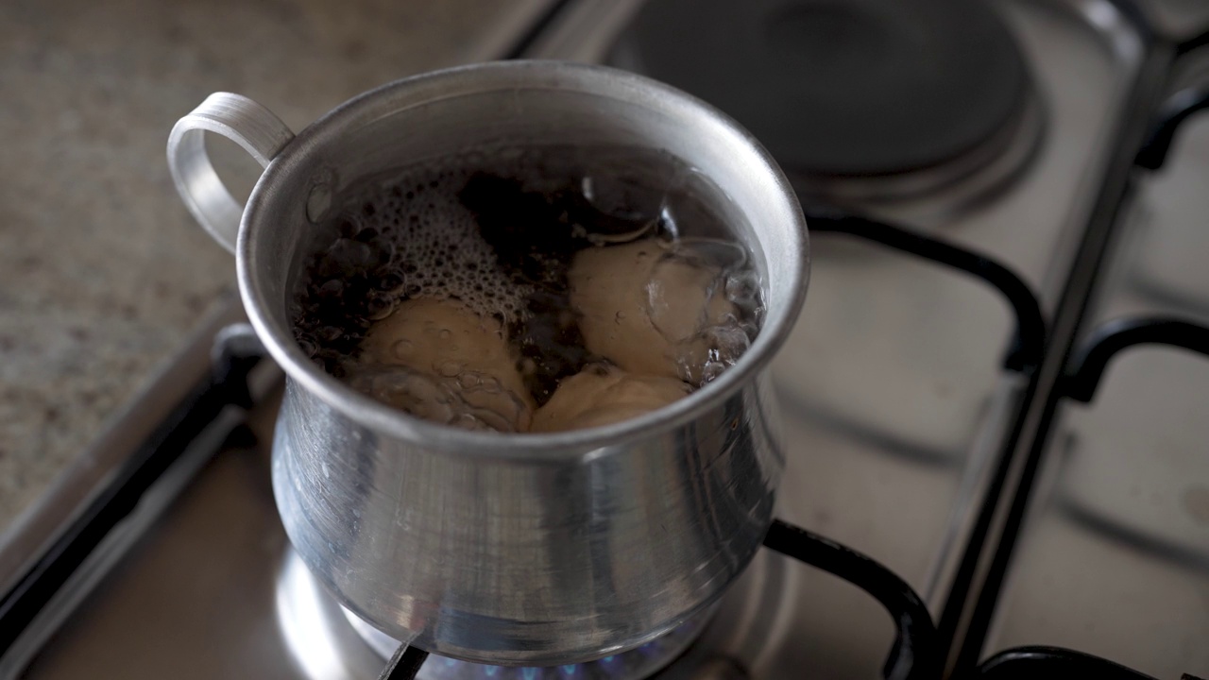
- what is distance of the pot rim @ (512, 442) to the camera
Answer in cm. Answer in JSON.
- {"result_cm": 37.9}
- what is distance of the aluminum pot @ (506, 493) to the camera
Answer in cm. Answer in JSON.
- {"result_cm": 40.2}
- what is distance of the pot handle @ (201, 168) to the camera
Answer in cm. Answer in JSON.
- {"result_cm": 46.8}
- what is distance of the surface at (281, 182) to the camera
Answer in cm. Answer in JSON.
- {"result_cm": 43.4}
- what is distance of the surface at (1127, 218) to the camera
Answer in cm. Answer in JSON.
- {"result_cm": 65.3}
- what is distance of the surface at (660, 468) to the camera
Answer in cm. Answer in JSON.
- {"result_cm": 41.2}
